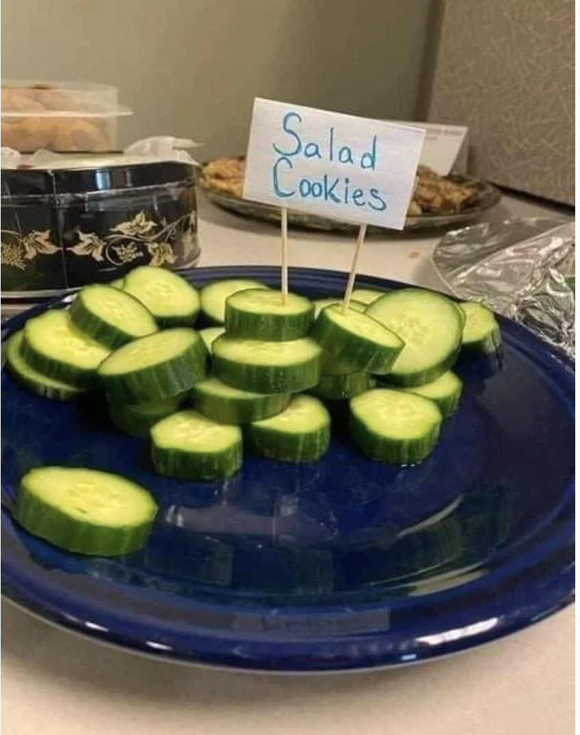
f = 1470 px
Question: Which of the two, the cucumber slice seen at 85,511 or the stack of cucumber slices, is bigger when measured along its longest axis?
Answer: the stack of cucumber slices

Question: Now find how far the small white card seen at 332,164 is from the stack of cucumber slices seen at 234,384. Use inches.
Answer: about 3.8 inches

Question: I want the one farther from the camera, the small white card seen at 332,164 or the cucumber slice seen at 85,511.
Answer: the small white card

Question: How long is the small white card seen at 332,164, in inches?
Answer: about 2.7 inches

Question: Estimate the camera's range to the crumpled aluminum foil. Use inches.
Answer: about 31.9 inches

